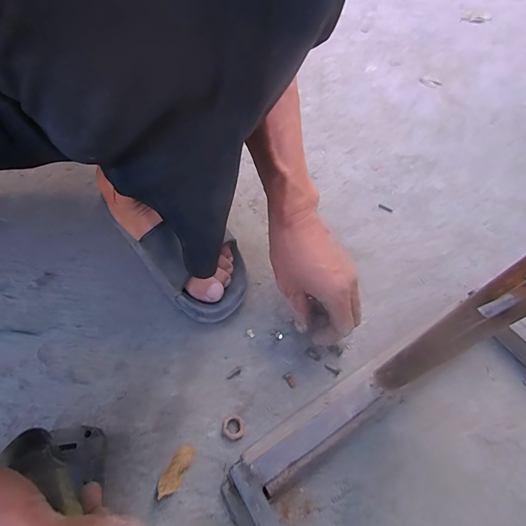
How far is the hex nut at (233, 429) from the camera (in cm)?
36.7
